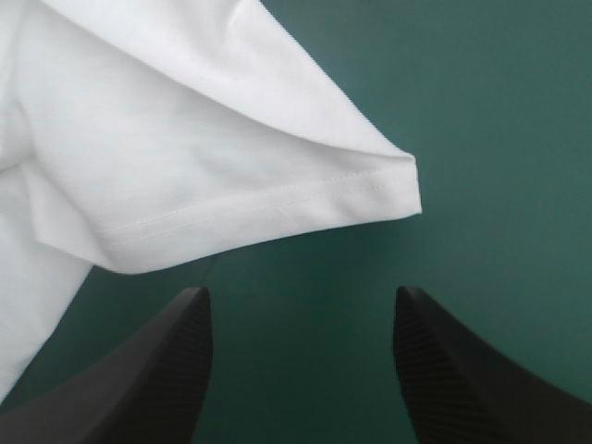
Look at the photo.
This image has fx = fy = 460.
For the fingers to point straight at the white cloth at (173,133), how much horizontal and vertical travel is needed? Report lengths in centimetres.
Answer: 5 centimeters left, then 3 centimeters up
In the direction the gripper is pointing, how far off is the white cloth at (173,133)? Report lengths in centimetres.
Answer: 8 centimeters
